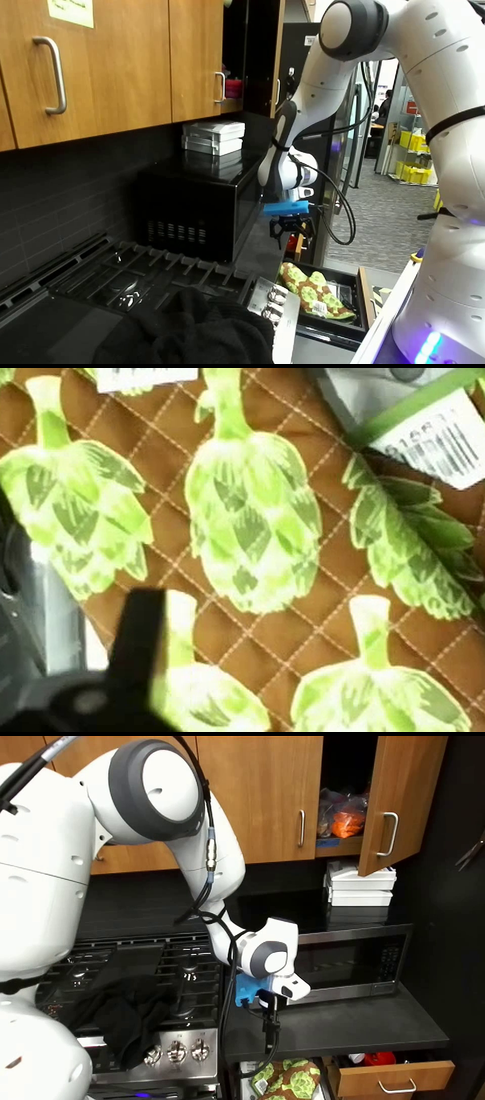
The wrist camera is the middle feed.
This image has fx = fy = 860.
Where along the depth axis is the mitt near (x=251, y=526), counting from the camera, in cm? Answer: 36.0 centimetres from the camera.
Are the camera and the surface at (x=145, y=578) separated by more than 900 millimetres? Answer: no
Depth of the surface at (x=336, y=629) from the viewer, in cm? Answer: 35.7 centimetres or so.
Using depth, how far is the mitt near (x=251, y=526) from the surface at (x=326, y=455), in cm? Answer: Roughly 4.4 centimetres in a straight line.
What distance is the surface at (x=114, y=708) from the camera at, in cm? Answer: Depth: 11.5 centimetres.
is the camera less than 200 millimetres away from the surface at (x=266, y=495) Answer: no
